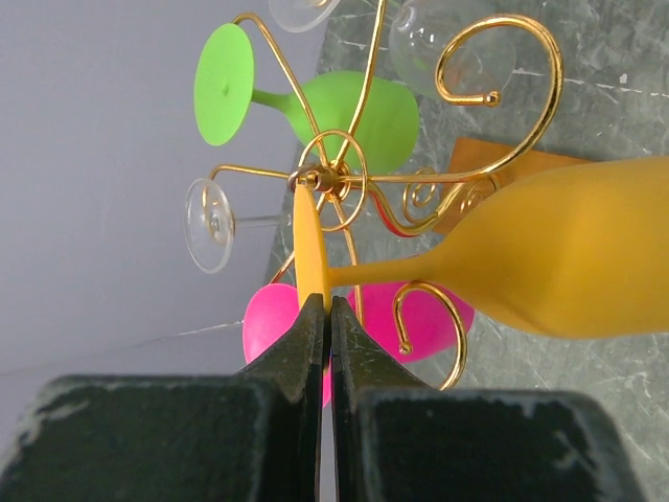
Input: Okay, the spot at pixel <385, 74> versus the spot at pixel <456, 231>: which one's closer to the camera?
Output: the spot at pixel <456, 231>
Input: Find the distance between the spot at pixel <95, 215> and the spot at pixel <271, 288>.
Output: 0.442 metres
Input: The spot at pixel <95, 215> — depth?
Output: 0.555 metres
Input: Estimate how far from the lens the spot at pixel <41, 367> is.
Output: 0.581 metres
Input: Identify whichever of the spot at pixel <271, 288> and the spot at pixel <47, 322> lies farther from the camera.
Output: the spot at pixel <47, 322>
Input: What depth would a depth sensor at the camera report for the spot at pixel <375, 128>?
Output: 0.320 metres
